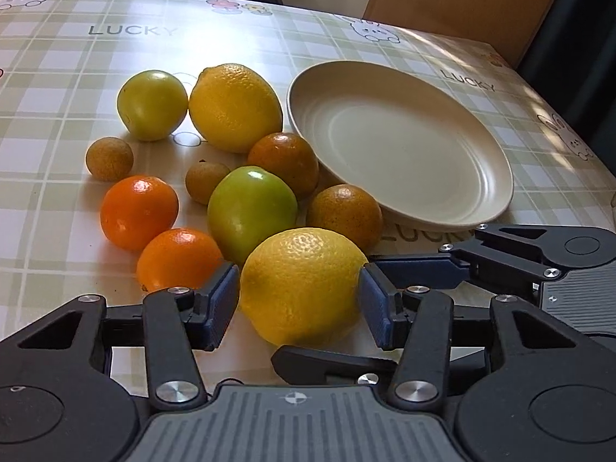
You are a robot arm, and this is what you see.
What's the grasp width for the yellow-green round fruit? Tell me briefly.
About 4.6 cm across.
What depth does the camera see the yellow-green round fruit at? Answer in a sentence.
The camera is 23.7 cm from the yellow-green round fruit.
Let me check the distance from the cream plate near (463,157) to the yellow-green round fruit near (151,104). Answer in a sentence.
It comes to 25.9 cm.
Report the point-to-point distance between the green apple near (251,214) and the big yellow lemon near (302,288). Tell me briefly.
Looks like 5.7 cm.
